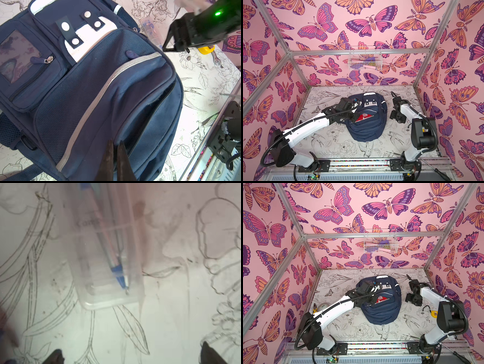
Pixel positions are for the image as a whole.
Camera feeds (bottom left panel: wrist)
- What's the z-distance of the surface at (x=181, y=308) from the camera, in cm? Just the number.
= 13.9
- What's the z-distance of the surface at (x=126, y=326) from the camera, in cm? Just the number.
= 14.4
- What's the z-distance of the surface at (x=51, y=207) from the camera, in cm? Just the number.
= 11.3
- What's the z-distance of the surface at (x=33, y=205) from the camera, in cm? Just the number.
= 11.3
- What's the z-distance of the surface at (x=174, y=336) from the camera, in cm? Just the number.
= 14.8
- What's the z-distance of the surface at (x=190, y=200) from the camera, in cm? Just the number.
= 11.1
